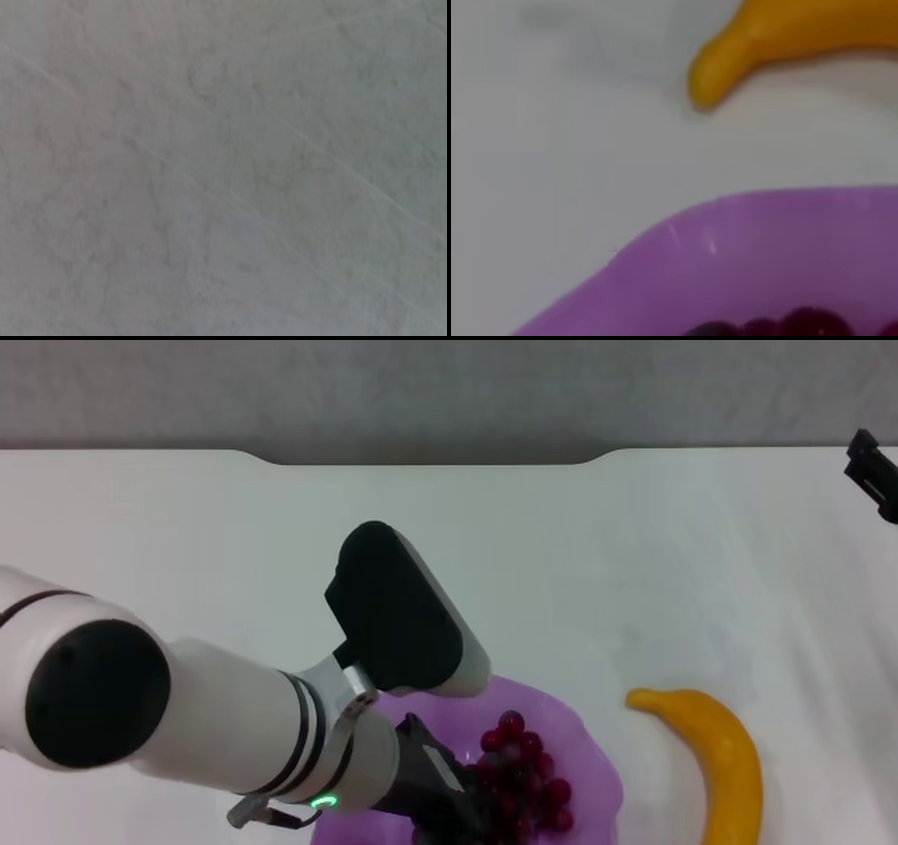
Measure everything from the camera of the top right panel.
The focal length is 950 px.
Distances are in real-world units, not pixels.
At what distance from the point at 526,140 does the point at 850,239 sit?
0.364ft

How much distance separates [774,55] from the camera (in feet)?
1.002

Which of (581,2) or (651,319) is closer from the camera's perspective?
(651,319)

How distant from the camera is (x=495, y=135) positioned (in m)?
0.312

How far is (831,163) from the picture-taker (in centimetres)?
29.6

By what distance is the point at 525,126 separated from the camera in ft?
1.027

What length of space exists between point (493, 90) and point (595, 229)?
0.066 meters

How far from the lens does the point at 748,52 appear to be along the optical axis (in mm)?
301

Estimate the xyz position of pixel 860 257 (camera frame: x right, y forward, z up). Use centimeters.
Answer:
(5.1, 26.1, -2.4)

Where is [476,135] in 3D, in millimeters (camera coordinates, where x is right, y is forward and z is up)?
(-64, 313, 11)

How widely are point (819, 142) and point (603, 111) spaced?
0.071 metres

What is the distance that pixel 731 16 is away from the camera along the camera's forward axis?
1.087 ft

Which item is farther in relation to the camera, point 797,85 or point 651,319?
point 797,85

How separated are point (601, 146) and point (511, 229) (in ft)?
0.128

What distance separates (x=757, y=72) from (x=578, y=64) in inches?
2.42

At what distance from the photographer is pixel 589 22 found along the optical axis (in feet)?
1.100

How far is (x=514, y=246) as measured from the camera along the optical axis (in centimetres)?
28.9

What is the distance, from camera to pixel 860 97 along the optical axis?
1.011 feet

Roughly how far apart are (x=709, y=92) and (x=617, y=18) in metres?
0.055

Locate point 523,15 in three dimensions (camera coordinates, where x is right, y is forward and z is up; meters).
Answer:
(-0.054, 0.339, 0.055)
